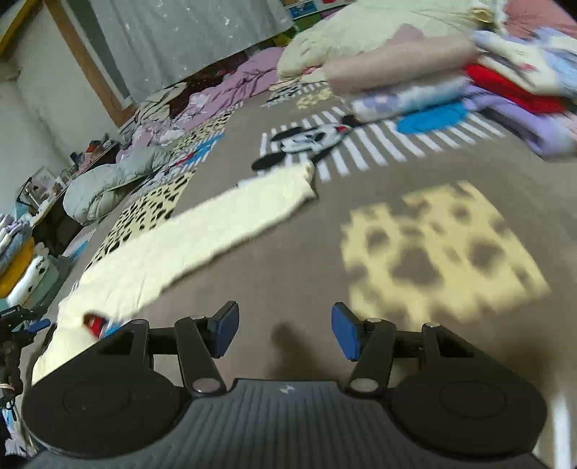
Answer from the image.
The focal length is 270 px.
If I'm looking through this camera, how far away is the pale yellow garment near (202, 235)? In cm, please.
32.3
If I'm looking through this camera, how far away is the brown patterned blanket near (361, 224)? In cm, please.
23.3
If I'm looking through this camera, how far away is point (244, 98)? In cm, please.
110.7
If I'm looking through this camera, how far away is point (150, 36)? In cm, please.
113.9
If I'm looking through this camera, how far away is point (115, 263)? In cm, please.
38.0
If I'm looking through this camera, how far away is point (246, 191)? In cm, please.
35.6
